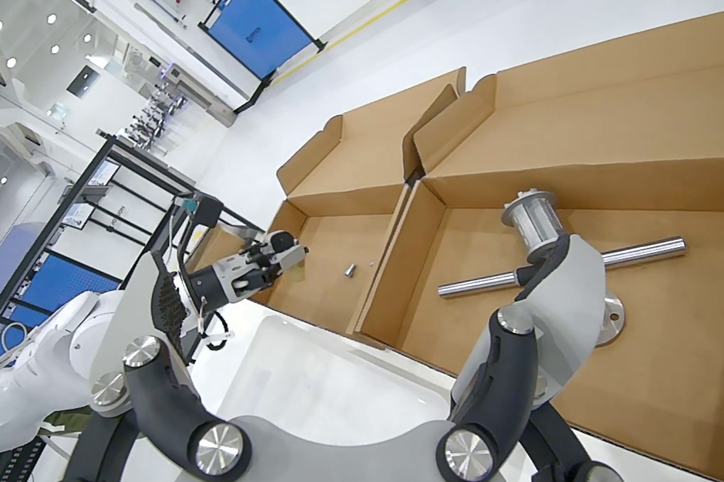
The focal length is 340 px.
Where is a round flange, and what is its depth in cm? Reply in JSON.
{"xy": [613, 323], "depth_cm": 28.4}
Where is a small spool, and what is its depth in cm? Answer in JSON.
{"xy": [531, 214], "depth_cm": 34.5}
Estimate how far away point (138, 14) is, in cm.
288.1
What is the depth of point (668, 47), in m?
0.382
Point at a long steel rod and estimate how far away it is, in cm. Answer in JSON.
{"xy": [670, 247], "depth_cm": 28.1}
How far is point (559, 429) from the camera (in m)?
0.080
